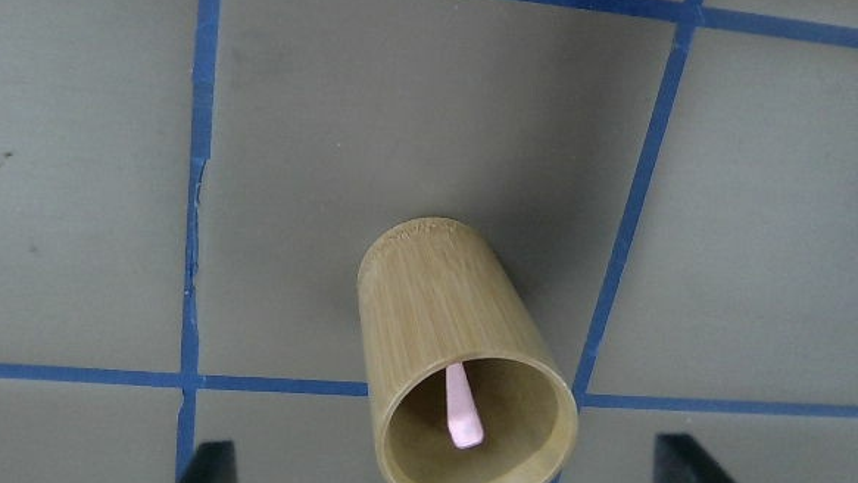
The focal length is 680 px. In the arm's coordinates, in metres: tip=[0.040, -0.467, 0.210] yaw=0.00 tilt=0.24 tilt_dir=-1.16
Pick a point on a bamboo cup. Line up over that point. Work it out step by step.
Bamboo cup: pixel (440, 305)
Where the gripper would land: (372, 182)
Gap right in the image ≈ 0.021 m
Gap up in the image ≈ -0.029 m
Image right, in the arm's axes = (cos(yaw), sin(yaw)) = (cos(0.00), sin(0.00)) = (1.000, 0.000)
Image up, in the arm's axes = (-sin(yaw), cos(yaw)) = (0.000, 1.000)
Move = gap right × image right + gap up × image up = 0.021 × (1.000, 0.000) + (-0.029) × (0.000, 1.000) = (0.021, -0.029) m
New position = tip + move = (0.040, -0.467) + (0.021, -0.029) = (0.061, -0.496) m
Distance to move = √(0.021² + (-0.029)²) = 0.036 m
Lined up before the move (within 0.02 m)? 0.036 ≥ 0.02, so no
